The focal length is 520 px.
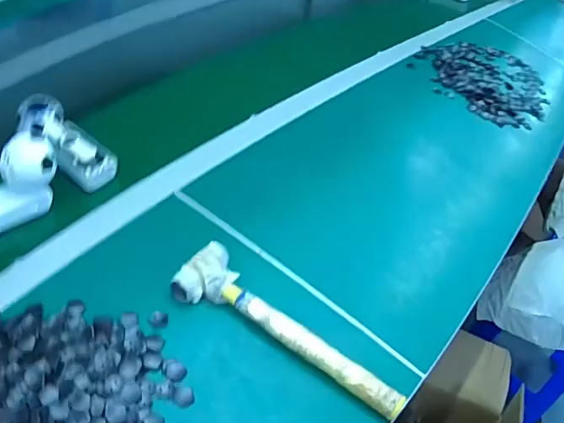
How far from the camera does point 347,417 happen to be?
432 mm

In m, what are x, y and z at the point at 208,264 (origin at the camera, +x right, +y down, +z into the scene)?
(-0.071, 0.051, 0.496)

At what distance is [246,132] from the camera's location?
27.58 inches

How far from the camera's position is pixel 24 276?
487 millimetres

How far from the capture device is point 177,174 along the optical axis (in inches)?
24.65

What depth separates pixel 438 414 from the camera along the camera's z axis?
1.11 m

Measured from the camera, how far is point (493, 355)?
111.5 centimetres

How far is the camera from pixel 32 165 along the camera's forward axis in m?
0.50

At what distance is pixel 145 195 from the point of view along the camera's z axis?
0.59m

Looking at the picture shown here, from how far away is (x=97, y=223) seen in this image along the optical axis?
559mm
